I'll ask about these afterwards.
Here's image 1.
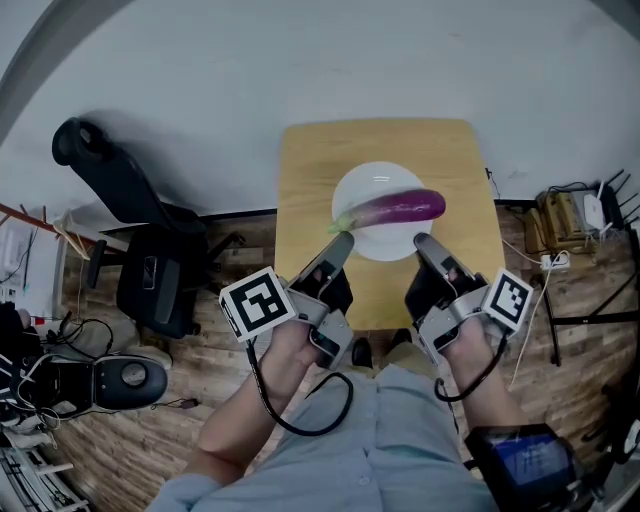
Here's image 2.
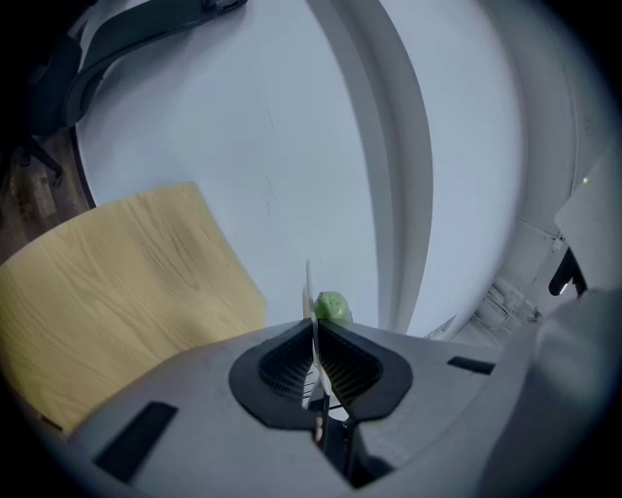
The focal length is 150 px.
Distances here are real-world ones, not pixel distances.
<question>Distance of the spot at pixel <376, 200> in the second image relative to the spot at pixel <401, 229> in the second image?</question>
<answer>221 mm.</answer>
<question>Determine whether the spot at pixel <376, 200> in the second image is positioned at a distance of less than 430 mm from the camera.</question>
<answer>No.</answer>
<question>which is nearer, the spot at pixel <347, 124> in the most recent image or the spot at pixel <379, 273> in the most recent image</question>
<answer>The spot at pixel <347, 124> in the most recent image.</answer>
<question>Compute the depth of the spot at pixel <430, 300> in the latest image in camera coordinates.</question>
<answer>841 mm.</answer>
